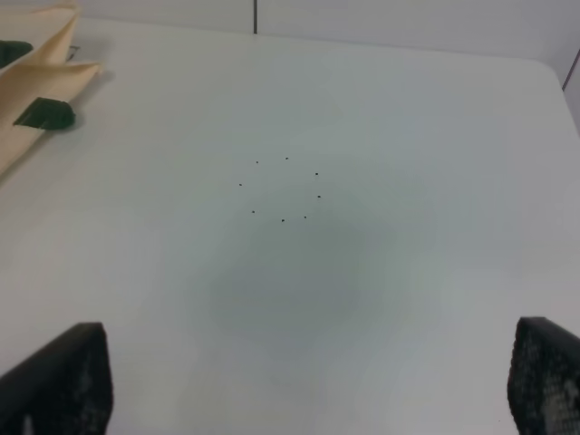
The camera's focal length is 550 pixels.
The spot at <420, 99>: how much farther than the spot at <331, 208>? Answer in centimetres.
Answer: 11.6cm.
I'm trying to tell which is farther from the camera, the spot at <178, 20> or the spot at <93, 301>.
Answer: The spot at <178, 20>.
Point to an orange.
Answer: Not visible.
